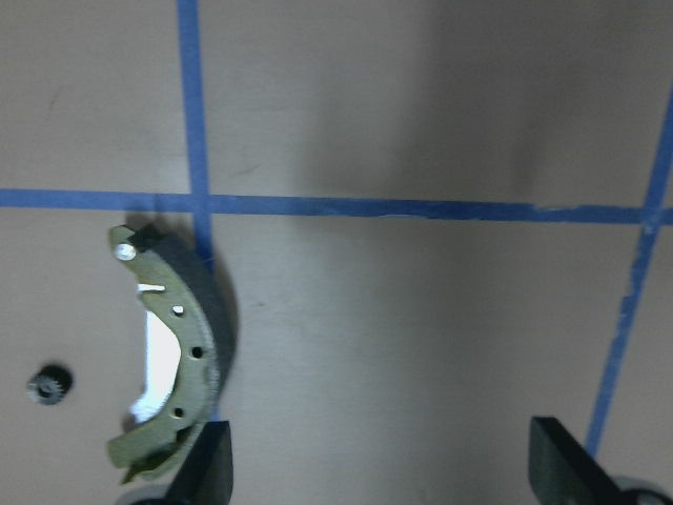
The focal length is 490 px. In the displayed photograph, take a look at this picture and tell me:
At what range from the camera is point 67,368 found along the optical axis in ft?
0.957

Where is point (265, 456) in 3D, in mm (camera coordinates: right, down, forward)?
(-47, 129, 313)

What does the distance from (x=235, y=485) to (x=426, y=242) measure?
0.205 m

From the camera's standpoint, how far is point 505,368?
0.951 feet

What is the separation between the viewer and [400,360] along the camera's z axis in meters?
0.288

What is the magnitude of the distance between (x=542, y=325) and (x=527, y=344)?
0.014 m

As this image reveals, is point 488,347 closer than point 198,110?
No

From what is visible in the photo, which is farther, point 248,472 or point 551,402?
point 248,472

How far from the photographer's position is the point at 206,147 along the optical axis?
9.75 inches

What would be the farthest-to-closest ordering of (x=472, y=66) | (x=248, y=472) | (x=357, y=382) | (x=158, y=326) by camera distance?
(x=248, y=472), (x=357, y=382), (x=158, y=326), (x=472, y=66)

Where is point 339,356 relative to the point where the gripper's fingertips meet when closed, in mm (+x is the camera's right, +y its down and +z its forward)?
(-13, 2, 127)

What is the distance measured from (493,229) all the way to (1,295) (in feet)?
0.908

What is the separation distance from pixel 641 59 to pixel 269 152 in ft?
0.608

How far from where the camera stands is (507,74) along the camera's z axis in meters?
0.235

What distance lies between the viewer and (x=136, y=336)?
28.4 centimetres

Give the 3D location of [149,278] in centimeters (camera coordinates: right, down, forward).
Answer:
(-9.8, 1.2, 25.2)

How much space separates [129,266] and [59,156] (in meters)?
0.067

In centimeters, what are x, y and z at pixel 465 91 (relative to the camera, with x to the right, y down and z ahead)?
(6.1, -8.0, 23.7)

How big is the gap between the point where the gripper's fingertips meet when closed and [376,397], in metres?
0.140

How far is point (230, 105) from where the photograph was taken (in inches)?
9.47

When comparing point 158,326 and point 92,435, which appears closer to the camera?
point 158,326

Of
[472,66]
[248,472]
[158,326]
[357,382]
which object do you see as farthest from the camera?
[248,472]

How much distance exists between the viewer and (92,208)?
0.258 meters

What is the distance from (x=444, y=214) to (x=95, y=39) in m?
0.191

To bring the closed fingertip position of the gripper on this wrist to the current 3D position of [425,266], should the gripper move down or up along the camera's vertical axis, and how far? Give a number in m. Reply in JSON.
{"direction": "up", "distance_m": 0.051}

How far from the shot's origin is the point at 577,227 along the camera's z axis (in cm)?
26.0

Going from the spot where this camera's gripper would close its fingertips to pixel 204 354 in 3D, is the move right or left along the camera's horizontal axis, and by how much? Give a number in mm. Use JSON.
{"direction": "left", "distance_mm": 85}
